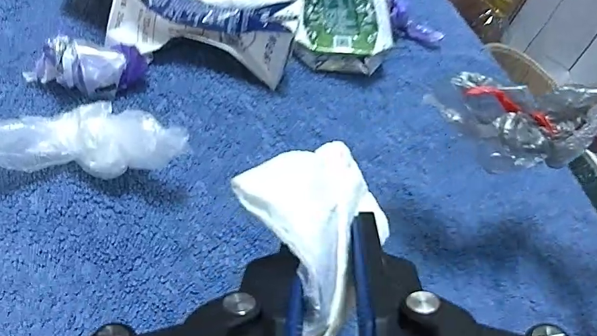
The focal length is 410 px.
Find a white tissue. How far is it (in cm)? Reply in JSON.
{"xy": [309, 197], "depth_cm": 10.9}
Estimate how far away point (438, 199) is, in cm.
25.9
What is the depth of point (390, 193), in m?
0.25
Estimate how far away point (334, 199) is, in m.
0.12
